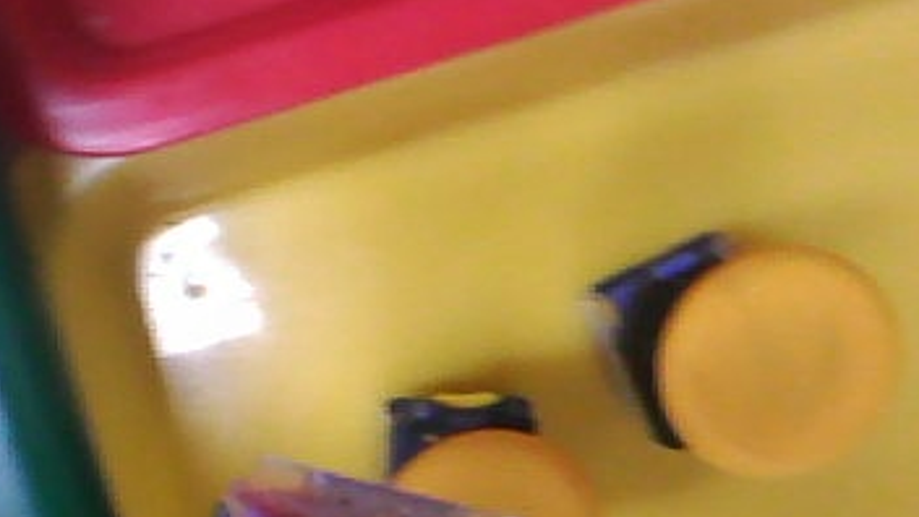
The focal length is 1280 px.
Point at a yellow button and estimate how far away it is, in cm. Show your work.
Pixel: (779, 364)
Edge pixels: (656, 361), (899, 361)
Size in the image = 899 - 656 = 243 px
Real size ≈ 3.8 cm
Distance from the camera = focal length · real size / size in the image = 1280 · 3.8 / 243 = 20.0 cm
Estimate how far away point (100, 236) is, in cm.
25.5
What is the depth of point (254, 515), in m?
0.13
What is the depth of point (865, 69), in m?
0.27
